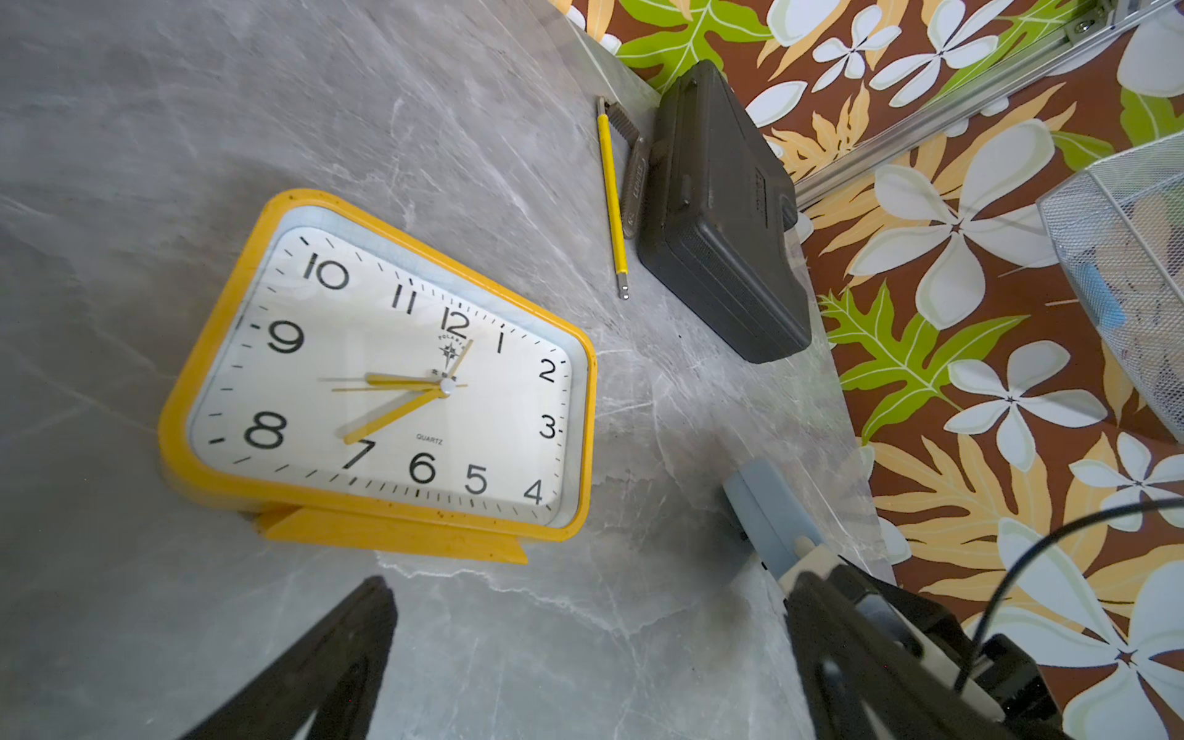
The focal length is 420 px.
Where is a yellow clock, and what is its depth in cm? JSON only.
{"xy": [380, 409], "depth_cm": 15.0}
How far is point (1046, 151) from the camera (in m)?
0.54
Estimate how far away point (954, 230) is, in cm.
59.6
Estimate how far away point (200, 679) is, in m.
0.12
